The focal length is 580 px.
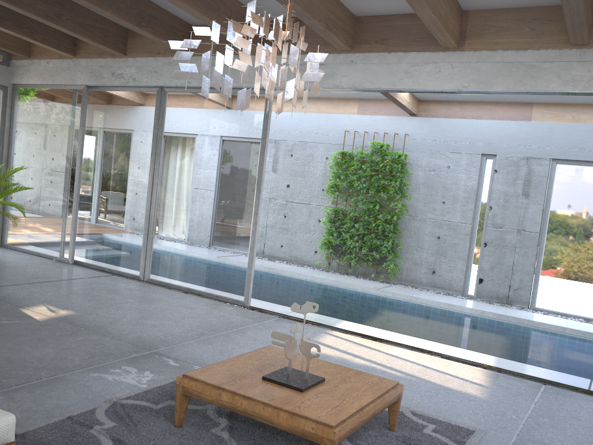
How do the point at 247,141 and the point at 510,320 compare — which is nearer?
the point at 247,141

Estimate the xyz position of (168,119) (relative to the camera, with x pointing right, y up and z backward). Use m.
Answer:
(-1.78, 1.43, -7.99)

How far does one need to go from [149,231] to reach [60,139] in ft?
7.61

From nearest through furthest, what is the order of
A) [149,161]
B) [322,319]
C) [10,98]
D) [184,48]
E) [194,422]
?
1. [184,48]
2. [194,422]
3. [322,319]
4. [149,161]
5. [10,98]

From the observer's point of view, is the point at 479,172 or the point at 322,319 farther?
the point at 479,172

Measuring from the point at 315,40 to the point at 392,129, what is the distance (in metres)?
4.37

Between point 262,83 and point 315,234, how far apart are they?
29.2ft

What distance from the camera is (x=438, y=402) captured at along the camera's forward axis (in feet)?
15.1

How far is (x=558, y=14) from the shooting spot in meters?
5.35

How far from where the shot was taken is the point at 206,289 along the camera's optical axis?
764 cm

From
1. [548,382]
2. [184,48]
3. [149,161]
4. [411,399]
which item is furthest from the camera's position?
[149,161]

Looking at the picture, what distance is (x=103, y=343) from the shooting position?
16.8 ft

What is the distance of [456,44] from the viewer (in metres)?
5.76

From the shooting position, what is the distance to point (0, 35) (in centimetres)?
880

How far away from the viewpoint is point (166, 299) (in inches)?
283

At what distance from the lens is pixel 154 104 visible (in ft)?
26.6

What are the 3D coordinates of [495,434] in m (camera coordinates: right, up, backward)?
(1.42, -1.51, -4.10)

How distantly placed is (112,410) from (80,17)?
559cm

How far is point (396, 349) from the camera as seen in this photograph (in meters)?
6.10

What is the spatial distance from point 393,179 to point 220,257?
4.21m

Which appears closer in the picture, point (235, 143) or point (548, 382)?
point (548, 382)

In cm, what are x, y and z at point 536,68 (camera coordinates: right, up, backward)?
(226, 145, -547)

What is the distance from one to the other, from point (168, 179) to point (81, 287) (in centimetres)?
184
